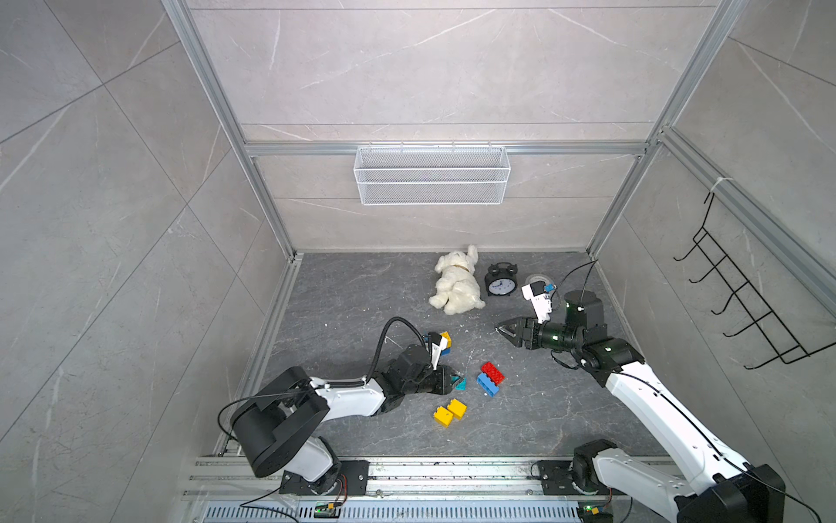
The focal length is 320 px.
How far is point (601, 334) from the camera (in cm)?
60.1
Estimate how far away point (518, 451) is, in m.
0.792
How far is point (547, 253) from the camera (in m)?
1.235
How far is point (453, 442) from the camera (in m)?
0.807
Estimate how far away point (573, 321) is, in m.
0.615
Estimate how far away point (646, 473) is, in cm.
53.7
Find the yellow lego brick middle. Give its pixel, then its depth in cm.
(458, 409), 83.1 cm
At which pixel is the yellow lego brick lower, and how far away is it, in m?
(444, 416), 0.818 m
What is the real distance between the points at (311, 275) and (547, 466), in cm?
93.9
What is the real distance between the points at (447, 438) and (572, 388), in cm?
38.2
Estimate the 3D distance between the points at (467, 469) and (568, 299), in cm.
48.2
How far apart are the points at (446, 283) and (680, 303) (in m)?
0.645
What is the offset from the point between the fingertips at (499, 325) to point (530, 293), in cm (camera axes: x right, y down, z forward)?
5.7, -8.1, -5.3
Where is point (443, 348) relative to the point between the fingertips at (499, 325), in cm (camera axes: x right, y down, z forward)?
-13.2, 6.4, 4.4
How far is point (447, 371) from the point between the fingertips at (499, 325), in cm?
16.5
